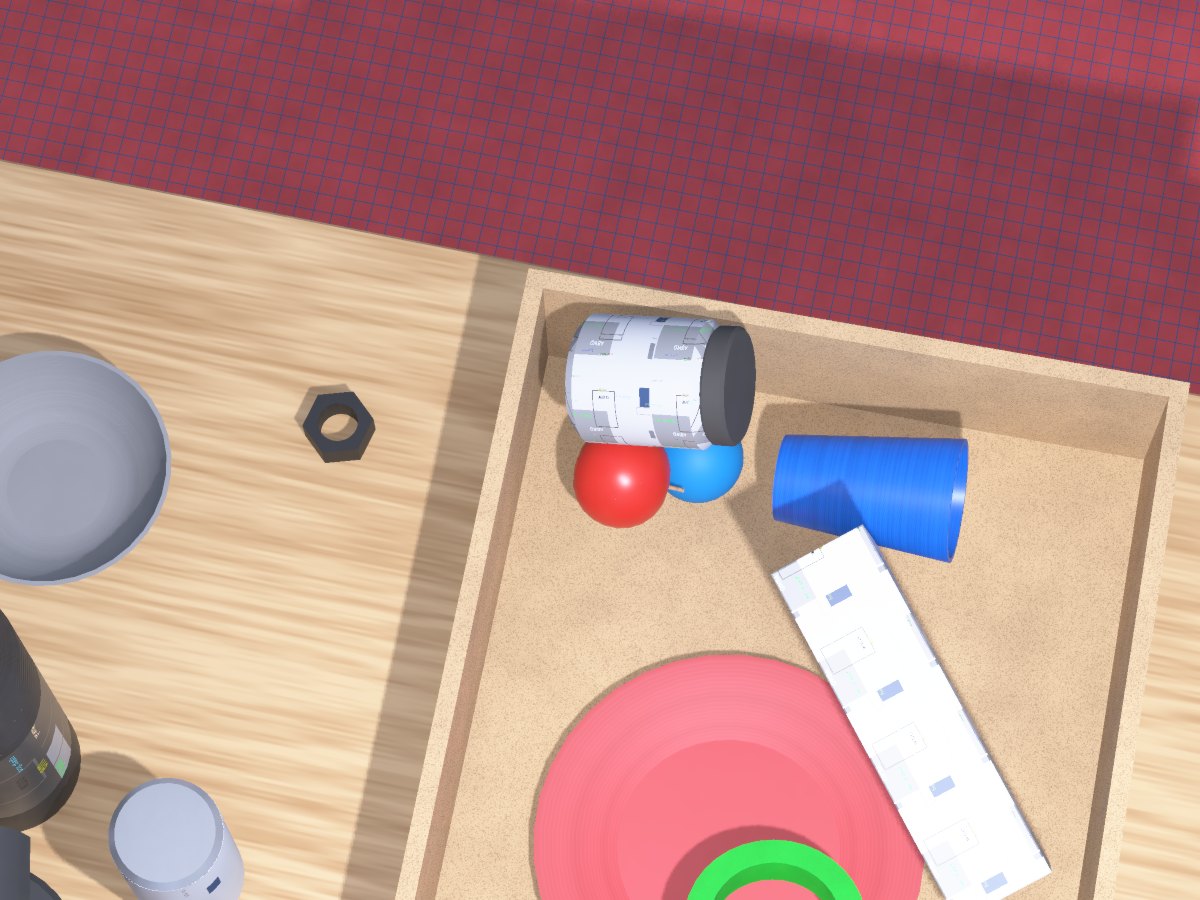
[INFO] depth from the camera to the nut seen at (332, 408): 2.3 m
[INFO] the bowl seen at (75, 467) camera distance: 2.3 m
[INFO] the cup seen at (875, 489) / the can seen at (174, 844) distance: 0.5 m
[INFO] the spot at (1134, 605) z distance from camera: 2.2 m
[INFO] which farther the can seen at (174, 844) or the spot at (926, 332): the spot at (926, 332)
